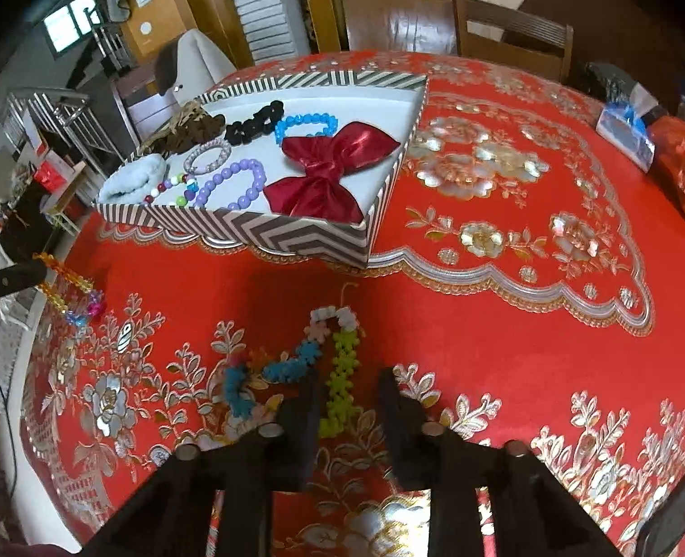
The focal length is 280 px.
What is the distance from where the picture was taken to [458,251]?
154 millimetres

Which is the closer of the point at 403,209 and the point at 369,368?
the point at 369,368

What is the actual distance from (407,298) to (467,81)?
36.6 centimetres

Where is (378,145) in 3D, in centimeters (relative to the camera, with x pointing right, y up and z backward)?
(2.5, 9.4, -17.8)

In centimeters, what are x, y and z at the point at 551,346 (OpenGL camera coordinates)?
(11.4, -3.4, -11.7)

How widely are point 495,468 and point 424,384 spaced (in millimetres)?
65

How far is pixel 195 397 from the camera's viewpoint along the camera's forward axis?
13.0 centimetres

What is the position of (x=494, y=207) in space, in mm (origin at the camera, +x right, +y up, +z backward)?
(104, 51, -169)

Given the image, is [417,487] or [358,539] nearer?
[417,487]

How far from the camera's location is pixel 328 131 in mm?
225

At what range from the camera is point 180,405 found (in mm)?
129

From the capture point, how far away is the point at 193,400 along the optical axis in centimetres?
13.0

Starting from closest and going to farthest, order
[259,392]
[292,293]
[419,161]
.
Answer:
[259,392] < [292,293] < [419,161]

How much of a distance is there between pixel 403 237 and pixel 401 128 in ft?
0.423

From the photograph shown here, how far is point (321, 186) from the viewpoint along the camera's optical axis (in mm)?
169

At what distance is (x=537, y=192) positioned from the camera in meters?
0.174

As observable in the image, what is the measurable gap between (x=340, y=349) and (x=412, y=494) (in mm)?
80

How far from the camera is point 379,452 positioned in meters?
0.107

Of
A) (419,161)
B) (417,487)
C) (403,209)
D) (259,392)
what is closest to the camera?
(417,487)

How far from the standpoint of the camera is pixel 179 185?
236 millimetres

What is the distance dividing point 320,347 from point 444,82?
373mm

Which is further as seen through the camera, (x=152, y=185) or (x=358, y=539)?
(x=152, y=185)

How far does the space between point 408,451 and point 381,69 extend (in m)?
0.463
